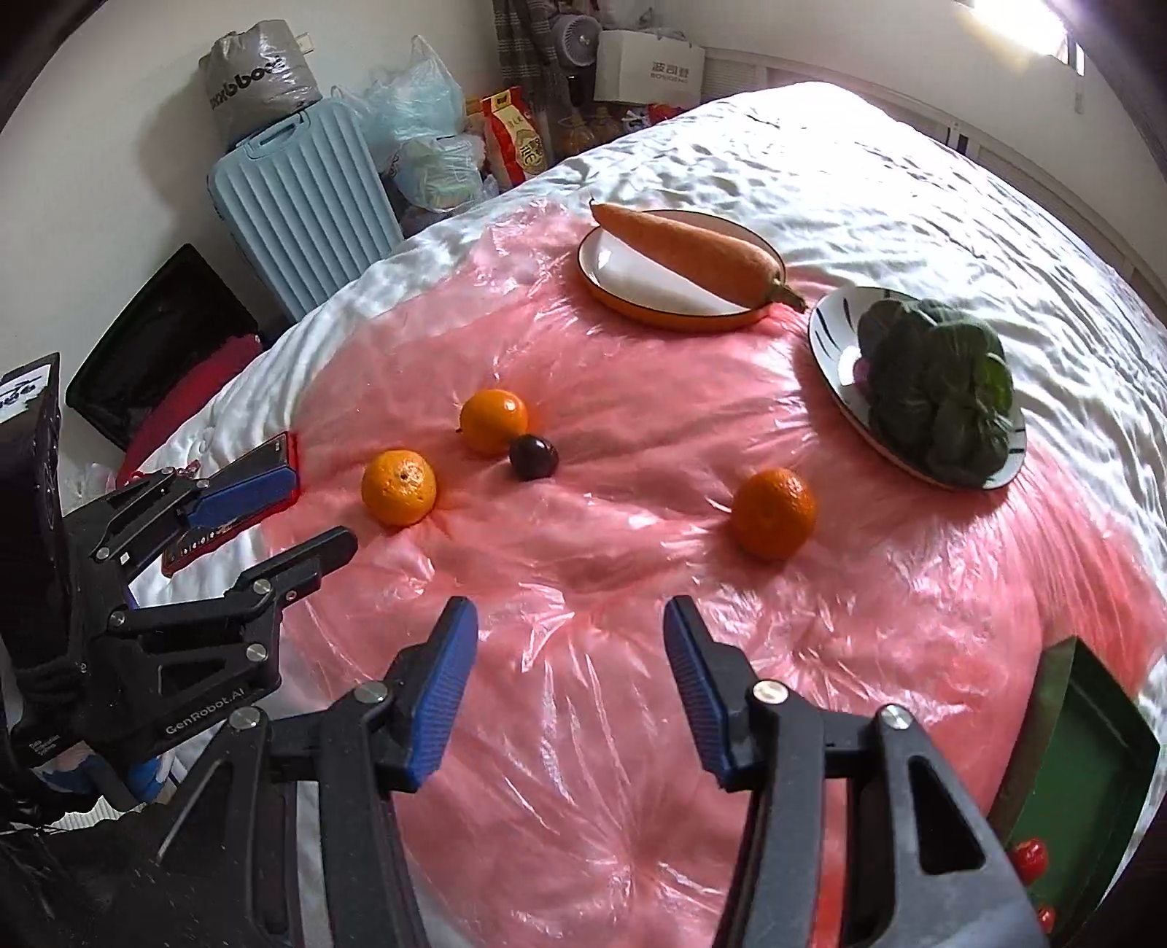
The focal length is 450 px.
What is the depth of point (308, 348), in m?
0.339
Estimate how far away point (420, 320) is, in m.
0.319
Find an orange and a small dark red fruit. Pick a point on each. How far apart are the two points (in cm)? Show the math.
Orange: at (775, 508), depth: about 19.7 cm
Small dark red fruit: at (532, 456), depth: about 24.5 cm
Difference in the image plane: about 12.1 cm
Depth difference = 24.5 - 19.7 = 4.8 cm
Straight-line distance = sqrt(difference in the image plane^2 + depth difference^2) = sqrt(12.1^2 + 4.8^2) = 13.0 cm
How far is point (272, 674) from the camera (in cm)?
11.0
